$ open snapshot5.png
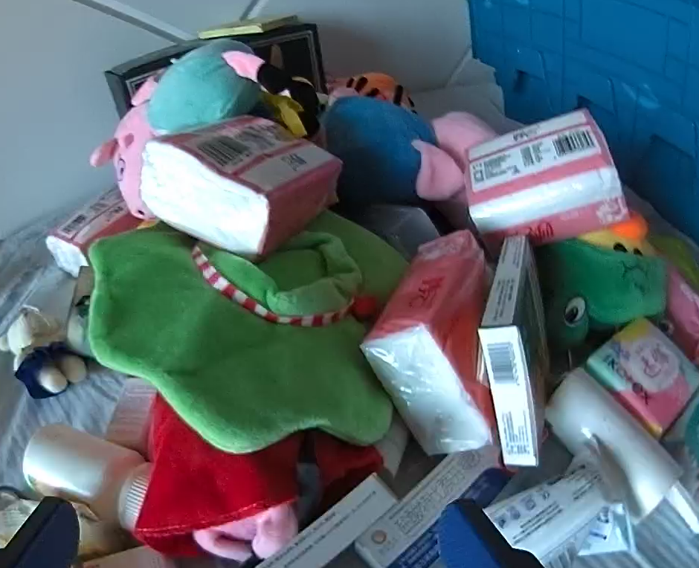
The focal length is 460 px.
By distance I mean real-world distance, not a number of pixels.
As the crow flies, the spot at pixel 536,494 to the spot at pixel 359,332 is 5.3 inches.
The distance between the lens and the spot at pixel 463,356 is 9.2 inches.
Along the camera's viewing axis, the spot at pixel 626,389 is 10.3 inches out.
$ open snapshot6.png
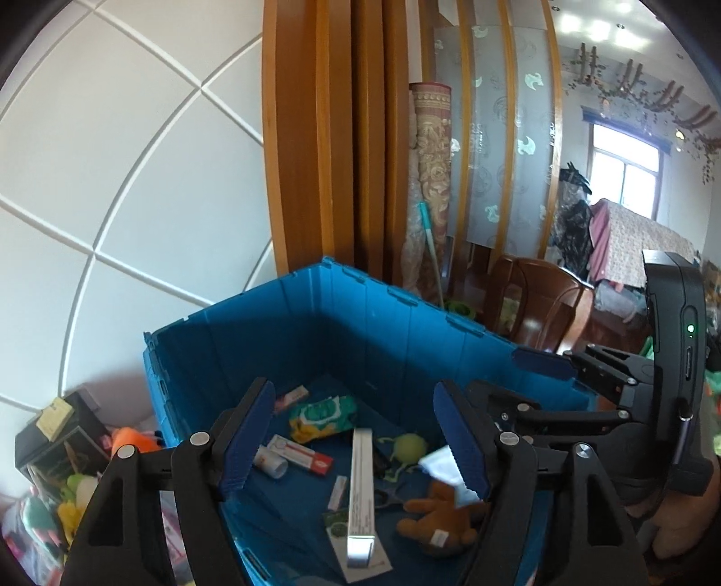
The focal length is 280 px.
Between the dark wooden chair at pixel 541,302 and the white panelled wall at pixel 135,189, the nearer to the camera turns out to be the white panelled wall.
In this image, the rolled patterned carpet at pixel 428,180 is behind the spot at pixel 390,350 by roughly 18.9 inches.
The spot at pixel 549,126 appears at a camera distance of 30.7 inches.
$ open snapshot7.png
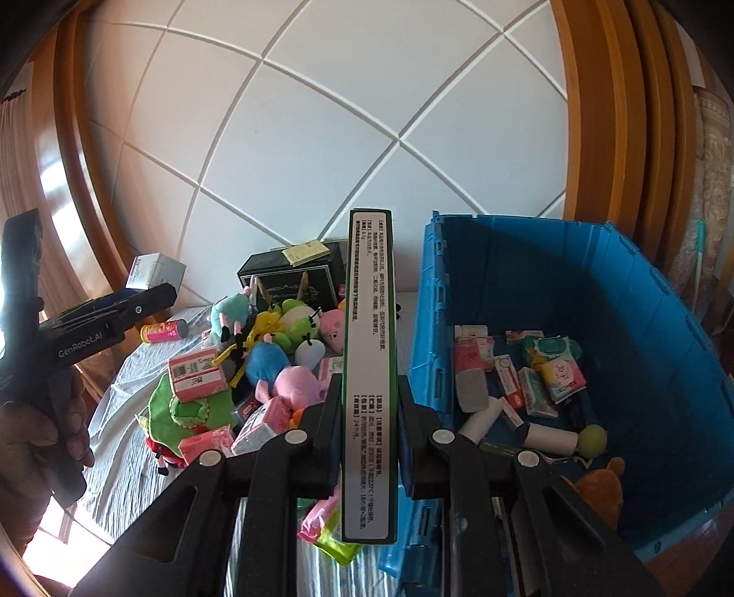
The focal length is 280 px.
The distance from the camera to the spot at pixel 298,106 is 21.8 inches.
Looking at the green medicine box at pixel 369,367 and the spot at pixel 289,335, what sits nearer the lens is the green medicine box at pixel 369,367.
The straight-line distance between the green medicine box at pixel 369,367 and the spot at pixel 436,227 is 15.6 inches.
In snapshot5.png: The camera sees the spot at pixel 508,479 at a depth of 9.5 inches.
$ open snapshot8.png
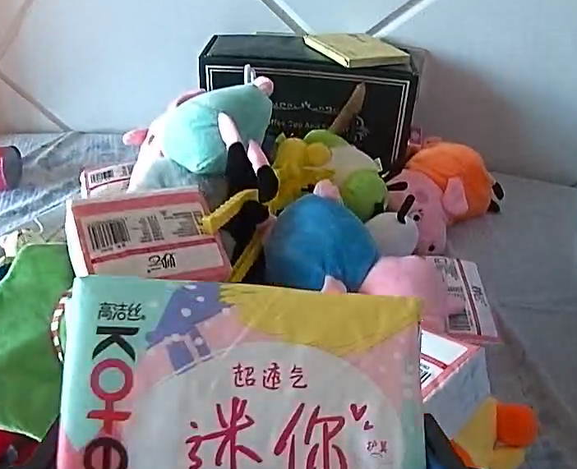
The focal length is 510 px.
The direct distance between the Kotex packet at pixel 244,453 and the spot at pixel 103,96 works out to 33.0 inches.
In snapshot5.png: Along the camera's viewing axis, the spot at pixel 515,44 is 22.7 inches out.
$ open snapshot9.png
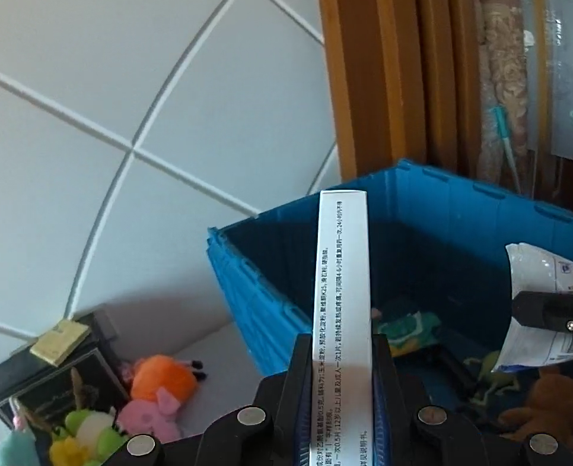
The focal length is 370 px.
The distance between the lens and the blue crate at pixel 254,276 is 16.4 inches.
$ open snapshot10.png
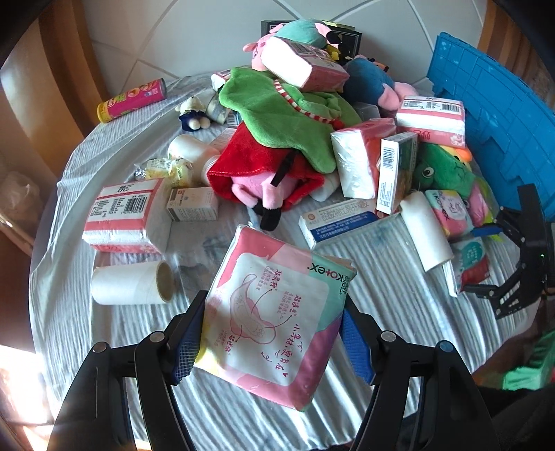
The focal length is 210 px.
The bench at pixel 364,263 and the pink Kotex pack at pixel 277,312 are 7.1 inches apart.
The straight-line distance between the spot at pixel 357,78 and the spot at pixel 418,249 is 12.4 inches.
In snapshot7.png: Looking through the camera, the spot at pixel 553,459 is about 14.5 inches away.
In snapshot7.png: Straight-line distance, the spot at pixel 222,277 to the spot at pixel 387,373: 38.3 inches.
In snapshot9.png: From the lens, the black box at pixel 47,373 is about 20.3 inches away.
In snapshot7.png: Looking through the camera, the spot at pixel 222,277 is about 36.0 inches away.
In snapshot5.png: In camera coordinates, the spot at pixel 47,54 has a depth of 19.5 inches.
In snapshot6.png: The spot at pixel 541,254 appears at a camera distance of 42.0 inches.
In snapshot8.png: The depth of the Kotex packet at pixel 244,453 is 3.5 inches.
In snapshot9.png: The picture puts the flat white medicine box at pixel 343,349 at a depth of 4.1 inches.
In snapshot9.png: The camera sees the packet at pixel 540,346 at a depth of 5.6 inches.
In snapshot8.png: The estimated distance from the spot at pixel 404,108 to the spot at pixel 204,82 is 10.4 inches.
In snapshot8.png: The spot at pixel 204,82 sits 25.4 inches from the camera.
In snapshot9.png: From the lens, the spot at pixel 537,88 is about 43.3 inches away.
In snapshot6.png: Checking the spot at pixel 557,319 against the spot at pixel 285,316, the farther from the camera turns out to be the spot at pixel 557,319.
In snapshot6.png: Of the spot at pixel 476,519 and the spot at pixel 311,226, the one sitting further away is the spot at pixel 311,226.
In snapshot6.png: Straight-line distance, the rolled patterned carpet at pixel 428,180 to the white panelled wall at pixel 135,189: 39.1 inches.
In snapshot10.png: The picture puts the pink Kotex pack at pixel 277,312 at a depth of 3.8 inches.
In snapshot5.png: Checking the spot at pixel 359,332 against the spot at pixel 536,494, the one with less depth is the spot at pixel 536,494.
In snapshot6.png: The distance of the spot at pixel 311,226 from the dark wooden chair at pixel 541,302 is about 34.0 inches.
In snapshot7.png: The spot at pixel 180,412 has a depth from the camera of 18.4 inches.
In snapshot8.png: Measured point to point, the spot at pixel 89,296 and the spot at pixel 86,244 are 11.1 inches apart.
